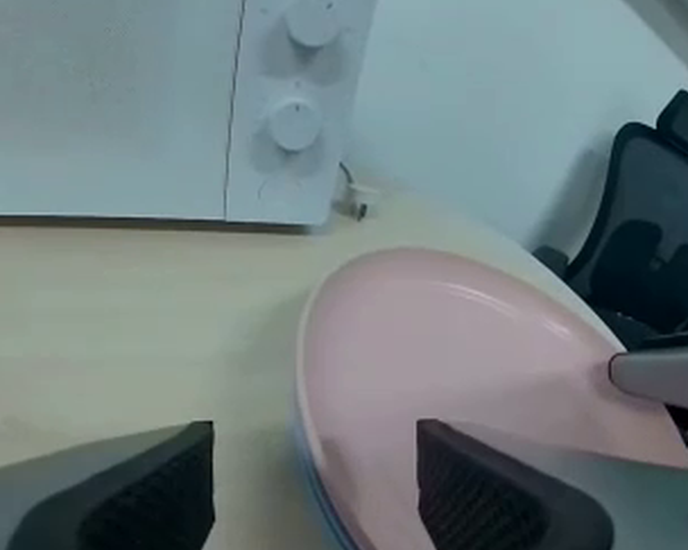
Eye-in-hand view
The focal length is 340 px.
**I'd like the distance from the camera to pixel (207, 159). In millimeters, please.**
242 mm.

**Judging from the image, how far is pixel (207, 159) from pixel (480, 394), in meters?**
0.242 m.

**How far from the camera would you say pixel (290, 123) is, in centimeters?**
23.5 cm.

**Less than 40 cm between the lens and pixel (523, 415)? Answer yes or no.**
Yes.

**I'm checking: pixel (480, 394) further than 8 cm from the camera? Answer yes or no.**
Yes.

